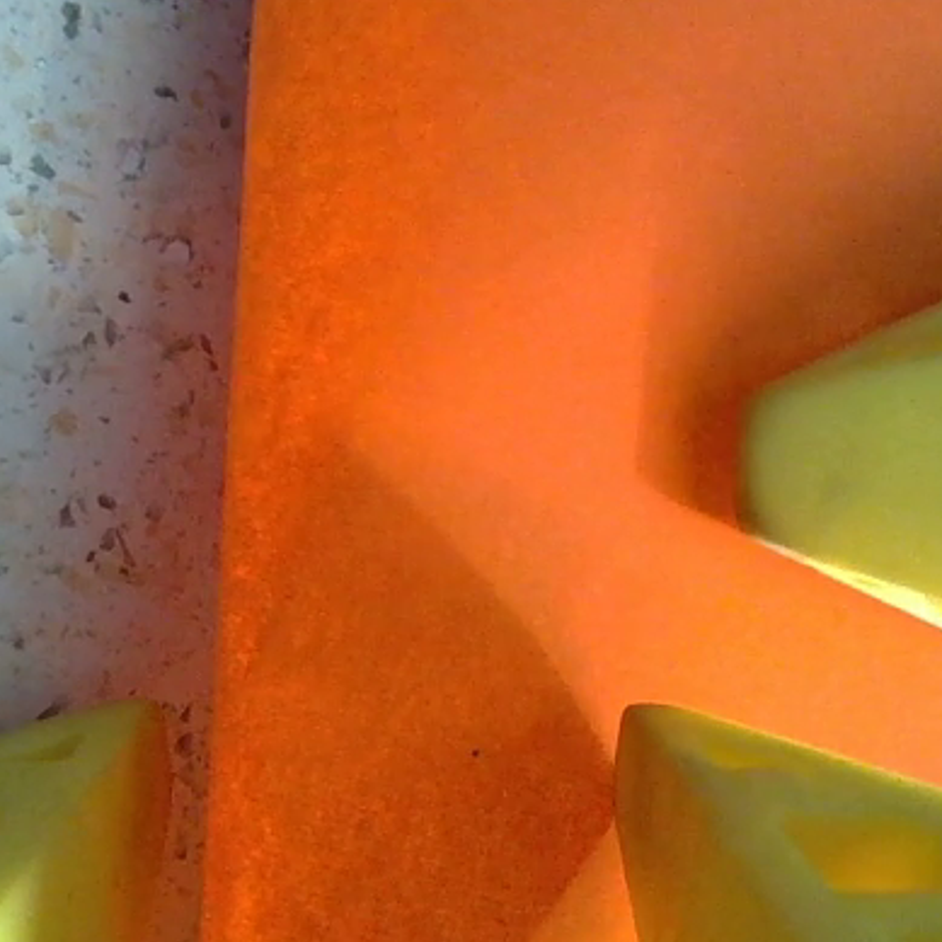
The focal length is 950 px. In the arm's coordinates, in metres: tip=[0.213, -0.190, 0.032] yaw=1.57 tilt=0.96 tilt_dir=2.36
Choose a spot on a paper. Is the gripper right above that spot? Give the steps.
Paper: pixel (572, 119)
Where the gripper would land: (352, 745)
Offset right in the image ≈ 0.022 m
Offset up in the image ≈ 0.070 m
Image right, in the arm's axes = (cos(yaw), sin(yaw)) = (cos(1.57), sin(1.57)) = (0.001, 1.000)
Image up, in the arm's axes = (-sin(yaw), cos(yaw)) = (-1.000, 0.001)
Move = offset right × image right + offset up × image up = 0.022 × (0.001, 1.000) + 0.070 × (-1.000, 0.001) = (-0.070, 0.022) m
Target = tip + move = (0.213, -0.190) + (-0.070, 0.022) = (0.143, -0.168) m
Length of the move = √((-0.070)² + 0.022²) = 0.073 m
Lined up (within 0.02 m)? 0.073 ≥ 0.02, so no
